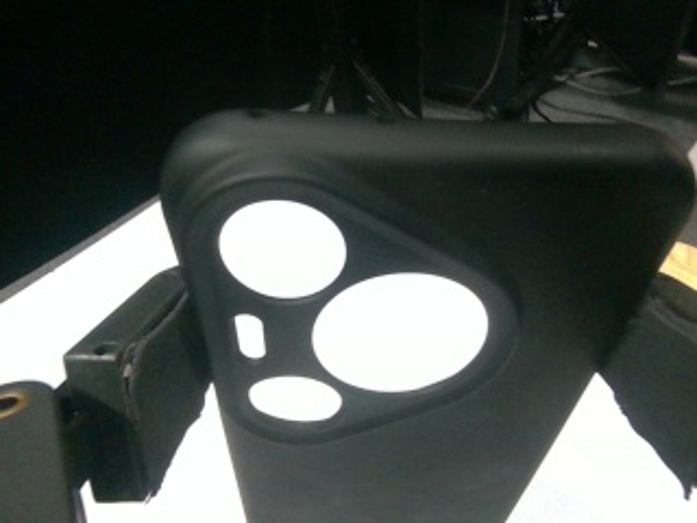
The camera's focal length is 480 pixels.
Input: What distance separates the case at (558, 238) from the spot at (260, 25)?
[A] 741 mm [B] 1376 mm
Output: [B] 1376 mm
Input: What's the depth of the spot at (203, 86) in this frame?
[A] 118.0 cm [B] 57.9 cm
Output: [A] 118.0 cm
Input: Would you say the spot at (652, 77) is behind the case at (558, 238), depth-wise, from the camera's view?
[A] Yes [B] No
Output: [A] Yes
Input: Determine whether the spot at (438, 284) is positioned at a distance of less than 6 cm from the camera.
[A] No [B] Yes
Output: [A] No
